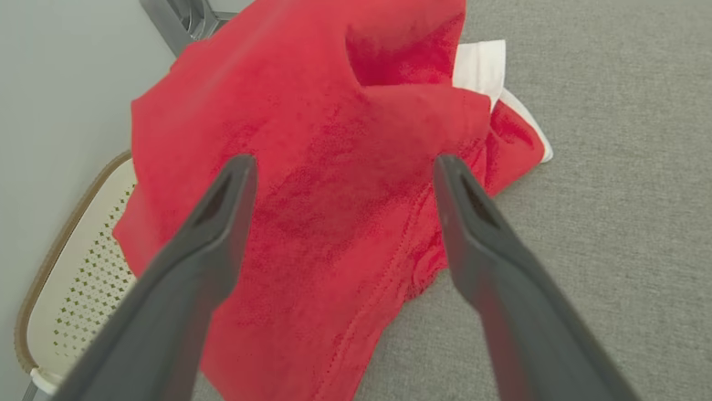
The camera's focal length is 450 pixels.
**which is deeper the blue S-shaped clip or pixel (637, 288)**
no blue S-shaped clip in this image

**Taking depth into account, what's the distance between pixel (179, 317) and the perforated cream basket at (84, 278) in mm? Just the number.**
591

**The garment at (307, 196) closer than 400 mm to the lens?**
yes

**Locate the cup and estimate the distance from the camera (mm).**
no cup in this image

